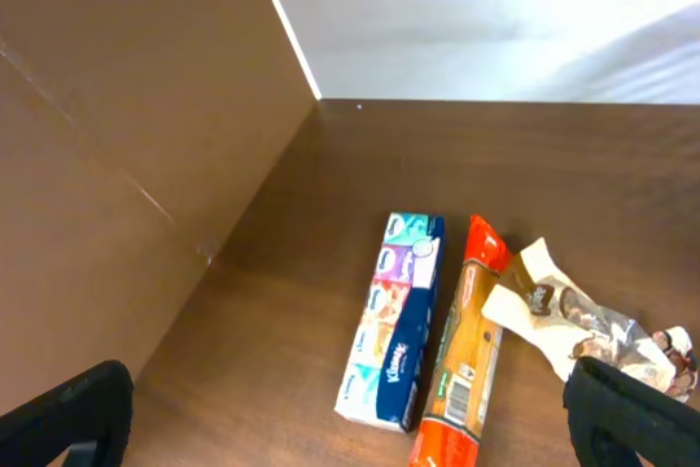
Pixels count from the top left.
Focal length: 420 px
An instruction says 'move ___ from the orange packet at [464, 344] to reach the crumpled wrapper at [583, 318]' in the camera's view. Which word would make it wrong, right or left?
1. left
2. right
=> 1. left
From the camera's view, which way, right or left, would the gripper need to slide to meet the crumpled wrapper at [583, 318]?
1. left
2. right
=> 2. right
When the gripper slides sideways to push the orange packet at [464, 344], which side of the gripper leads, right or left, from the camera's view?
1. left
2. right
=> 2. right
